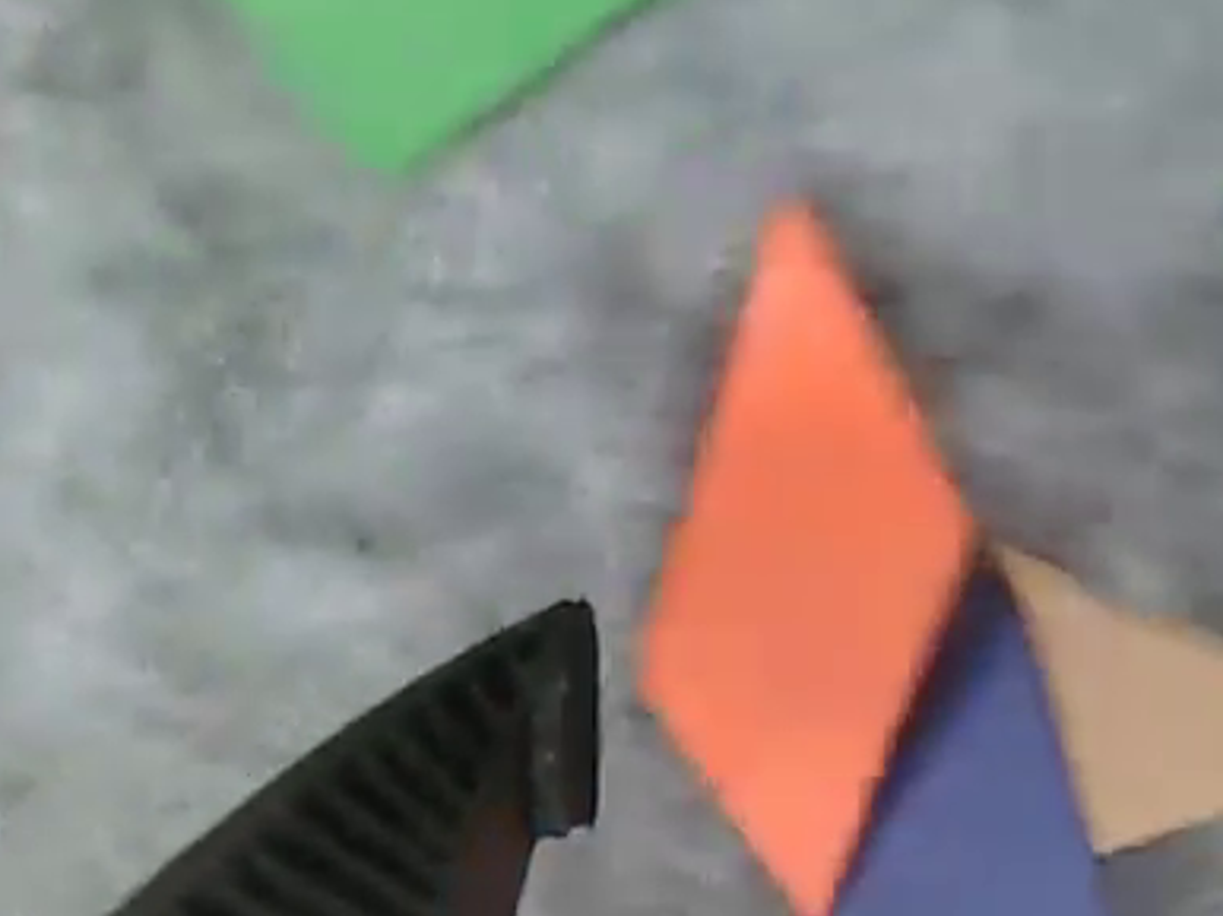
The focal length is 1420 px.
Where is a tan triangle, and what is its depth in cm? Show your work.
Position in the image: (1186, 724)
Edge pixels: (1105, 850), (1196, 631)
Apparent size = √((1196 - 1105)² + (850 - 631)²) = 237 px
Physical size ≈ 2.6 cm
Distance = focal length · physical size / apparent size = 1420 · 2.6 / 237 = 15.6 cm
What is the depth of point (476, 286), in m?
0.133
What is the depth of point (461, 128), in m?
0.120
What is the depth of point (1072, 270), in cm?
13.5
